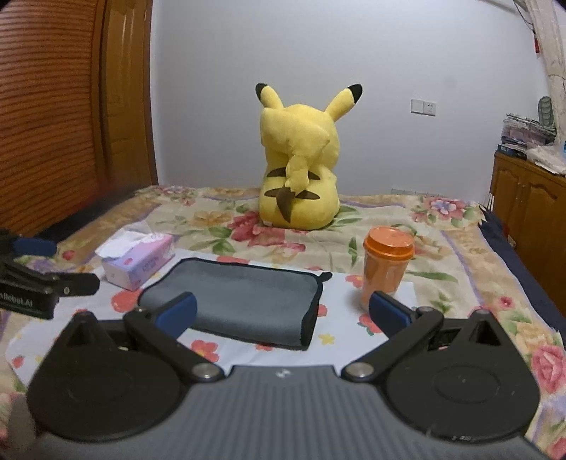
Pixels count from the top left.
Tell me the distance from the viewpoint to the orange cup. Tell me briefly. Answer unknown if you can't see it.
Roughly 0.4m.
What is the true 3D distance from the yellow plush toy near (299,166) to point (434,85)? Tell me briefly. Answer unknown if you can't see it.
Close to 1.3m.
